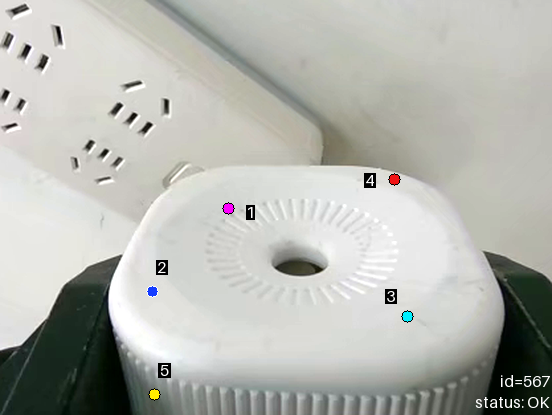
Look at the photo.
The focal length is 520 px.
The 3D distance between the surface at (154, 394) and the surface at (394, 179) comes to 2 inches.
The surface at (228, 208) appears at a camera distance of 4 inches.
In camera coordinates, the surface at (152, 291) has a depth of 3 inches.
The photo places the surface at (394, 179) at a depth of 4 inches.
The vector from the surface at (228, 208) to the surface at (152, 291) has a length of 1 inch.
